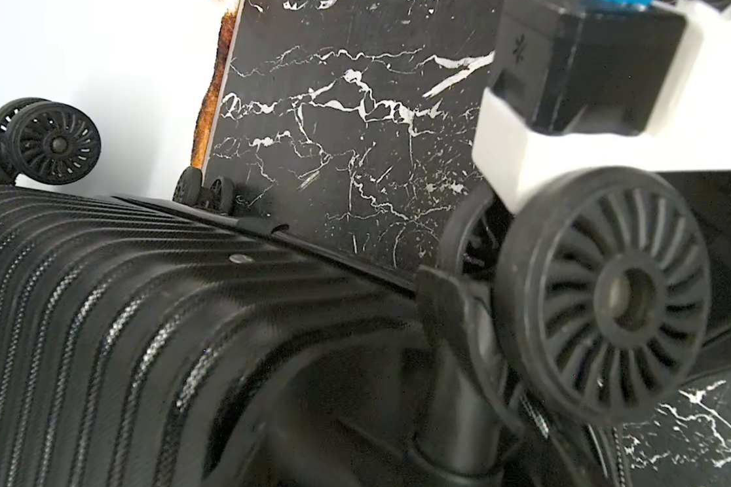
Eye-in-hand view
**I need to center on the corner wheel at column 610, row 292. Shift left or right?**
right

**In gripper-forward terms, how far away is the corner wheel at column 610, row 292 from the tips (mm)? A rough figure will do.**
5

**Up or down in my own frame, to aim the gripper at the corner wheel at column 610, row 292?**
up

